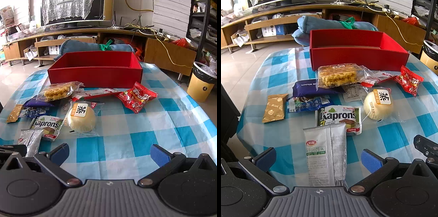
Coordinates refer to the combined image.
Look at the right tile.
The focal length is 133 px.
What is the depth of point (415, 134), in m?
0.220
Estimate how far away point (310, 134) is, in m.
0.219
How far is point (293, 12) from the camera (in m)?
0.771
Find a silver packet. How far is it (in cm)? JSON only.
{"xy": [326, 155], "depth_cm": 19.5}
